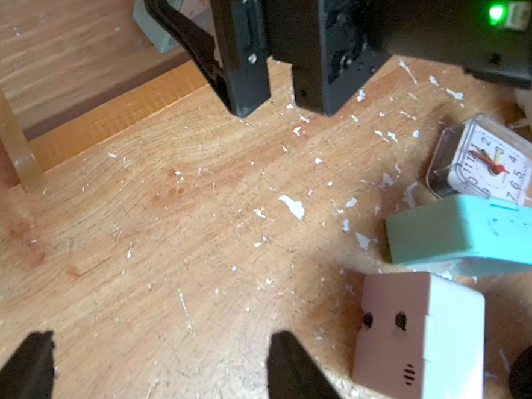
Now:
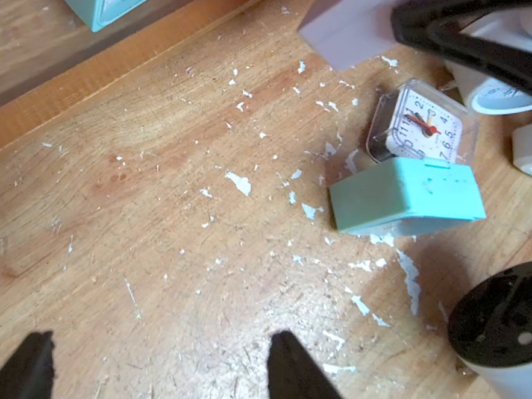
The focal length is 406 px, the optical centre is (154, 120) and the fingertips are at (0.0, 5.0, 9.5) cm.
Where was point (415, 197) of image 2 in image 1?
[478, 236]
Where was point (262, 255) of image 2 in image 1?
[313, 280]
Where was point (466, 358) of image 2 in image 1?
out of view
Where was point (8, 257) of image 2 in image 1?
[73, 256]
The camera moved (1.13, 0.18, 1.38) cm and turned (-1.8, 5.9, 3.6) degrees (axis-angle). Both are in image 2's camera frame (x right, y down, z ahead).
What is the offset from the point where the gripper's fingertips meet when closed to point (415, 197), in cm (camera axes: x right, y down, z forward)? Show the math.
Same point in image 1: (478, 236)
Lens distortion: small
Without the rotation = (478, 236) rotated by (1.8, -5.9, -3.6) degrees = (418, 197)
Shift in x = 418 − 415 = 3 px, too small to triangulate
Estimated depth ≈ 22.1 cm
Right of the camera ≈ 14.2 cm
Down from the camera ≈ 3.9 cm
From the fingertips = (right, down, depth) − fingertips = (14.2, 3.9, 22.1) − (0.0, 5.0, 9.5) = (14.2, -1.1, 12.6) cm
Between the fingers? no
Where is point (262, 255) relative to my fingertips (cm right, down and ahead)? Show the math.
Same point in image 1: (313, 280)
Lens distortion: small
Without the rotation = (313, 280) rotated by (1.8, -5.9, -3.6) degrees = (274, 252)
Shift in x = 274 − 262 = 12 px
Pixels from centre = 274 − 154 = 120 px
Depth = (focal length × move right − pixels from centre × move ahead) / shift = (406 × 1.13 − 120 × 1.38) / 12 = (458.78 − 165.6) / 12 = 293.18 / 12 = 24.4 cm
Right of the camera ≈ 6.5 cm
Down from the camera ≈ 7.6 cm
From the fingertips = (right, down, depth) − fingertips = (6.5, 7.6, 24.4) − (0.0, 5.0, 9.5) = (6.5, 2.6, 14.9) cm
Between the fingers? no
